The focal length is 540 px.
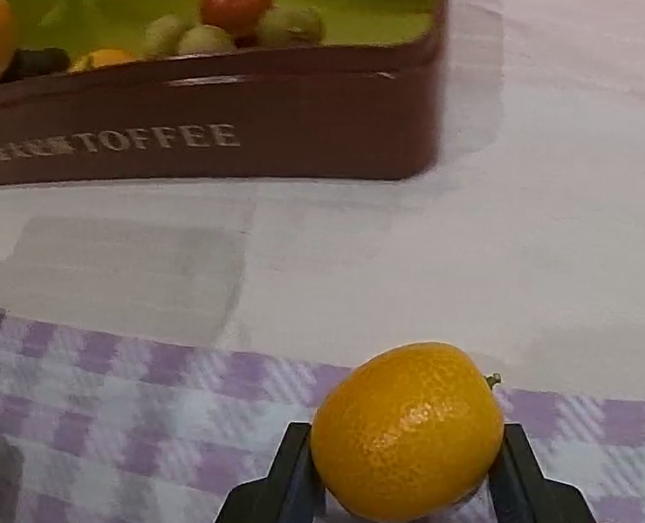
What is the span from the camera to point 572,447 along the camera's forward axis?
0.118 meters

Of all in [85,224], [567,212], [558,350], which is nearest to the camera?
[558,350]

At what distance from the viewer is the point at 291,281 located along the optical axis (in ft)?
0.508

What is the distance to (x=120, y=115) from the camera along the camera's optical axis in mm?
159

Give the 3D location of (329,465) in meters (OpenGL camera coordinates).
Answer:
(0.001, -0.040, -0.101)

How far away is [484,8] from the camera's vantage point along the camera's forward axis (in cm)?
21.4

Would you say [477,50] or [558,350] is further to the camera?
[477,50]

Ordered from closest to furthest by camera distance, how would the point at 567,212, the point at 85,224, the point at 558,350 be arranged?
the point at 558,350 → the point at 567,212 → the point at 85,224

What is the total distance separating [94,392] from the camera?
0.146 m

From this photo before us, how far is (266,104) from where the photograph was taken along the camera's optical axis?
14.9cm

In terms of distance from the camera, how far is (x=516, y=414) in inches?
4.94

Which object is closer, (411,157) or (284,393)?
(284,393)

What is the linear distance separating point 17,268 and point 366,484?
0.150 meters

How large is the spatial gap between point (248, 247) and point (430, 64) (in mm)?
75

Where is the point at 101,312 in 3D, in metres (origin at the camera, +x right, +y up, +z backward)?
(-0.070, -0.015, -0.160)

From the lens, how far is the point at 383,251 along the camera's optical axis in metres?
0.156

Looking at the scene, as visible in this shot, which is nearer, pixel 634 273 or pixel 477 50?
pixel 634 273

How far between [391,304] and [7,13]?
193 millimetres

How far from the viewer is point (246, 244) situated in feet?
0.538

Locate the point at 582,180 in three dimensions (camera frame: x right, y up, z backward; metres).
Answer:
(0.084, 0.028, -0.160)

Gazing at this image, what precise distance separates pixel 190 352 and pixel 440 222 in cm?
8.2

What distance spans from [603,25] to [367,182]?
0.462 feet

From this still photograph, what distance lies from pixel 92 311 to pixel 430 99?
0.121 meters
